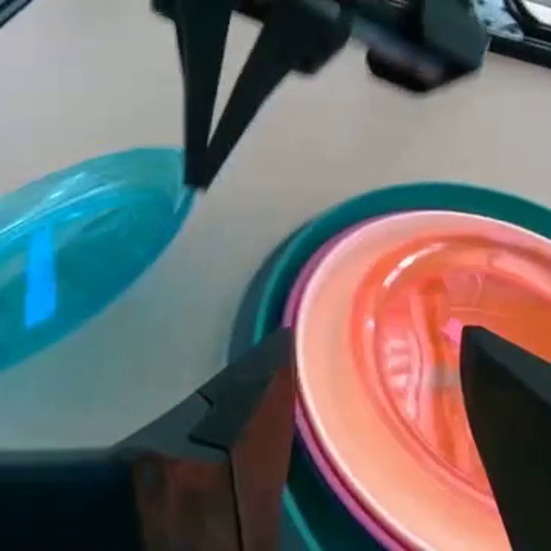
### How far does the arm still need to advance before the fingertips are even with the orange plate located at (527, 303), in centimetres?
Around 14.2 centimetres to go.

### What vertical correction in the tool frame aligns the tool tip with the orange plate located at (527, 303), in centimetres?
Move the gripper 4.8 centimetres down.

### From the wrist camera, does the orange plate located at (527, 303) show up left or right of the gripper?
Looks like right.

